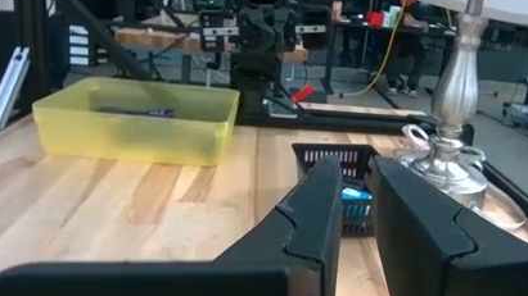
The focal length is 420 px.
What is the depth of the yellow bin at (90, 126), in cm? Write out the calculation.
Real span ~ 24.9 cm
Edges: (34, 112), (233, 128)
Span in pixels = sqrt((233 - 34)**2 + (128 - 112)**2) = 200 px
Distance = focal length * real span / span in pixels = 420 * 24.9 / 200 = 52.3 cm
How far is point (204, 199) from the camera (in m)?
0.49
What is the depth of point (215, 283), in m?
0.04
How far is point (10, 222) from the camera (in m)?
0.40
